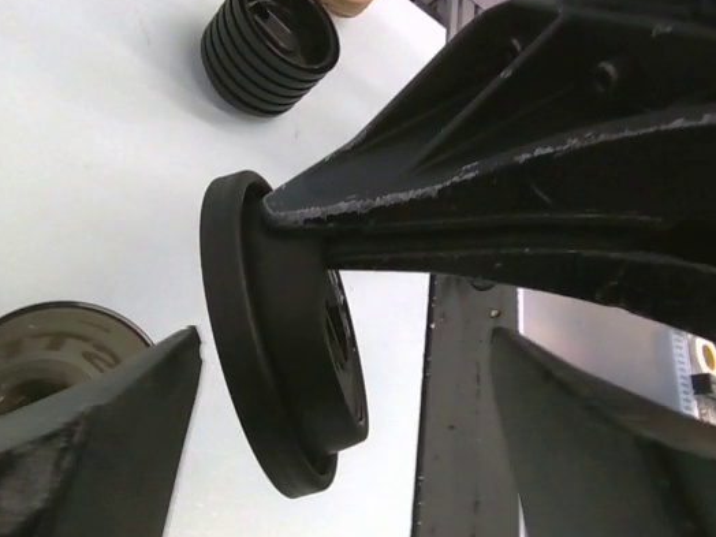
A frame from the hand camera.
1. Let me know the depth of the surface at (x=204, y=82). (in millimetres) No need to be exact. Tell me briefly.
Around 424 millimetres.
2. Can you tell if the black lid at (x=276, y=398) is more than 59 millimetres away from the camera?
Yes
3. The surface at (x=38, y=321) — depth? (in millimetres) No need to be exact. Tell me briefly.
236 millimetres, roughly.
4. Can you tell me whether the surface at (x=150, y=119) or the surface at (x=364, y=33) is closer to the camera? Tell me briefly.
the surface at (x=150, y=119)
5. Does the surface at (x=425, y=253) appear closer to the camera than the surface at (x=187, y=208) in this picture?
Yes
